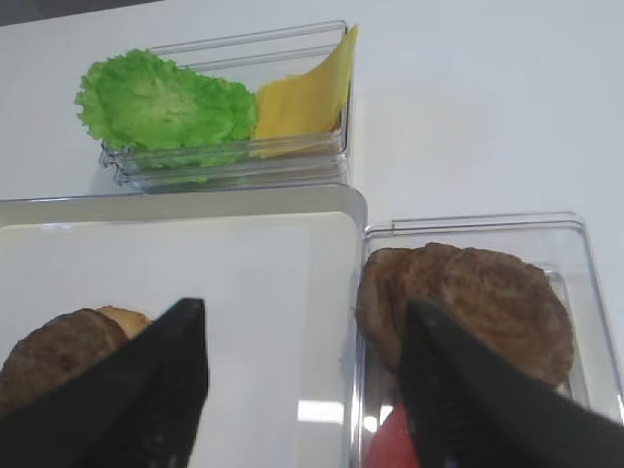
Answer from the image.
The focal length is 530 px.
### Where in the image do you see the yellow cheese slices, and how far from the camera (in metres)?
(309,97), 0.446 m

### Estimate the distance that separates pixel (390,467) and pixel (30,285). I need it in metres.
About 0.329 m.

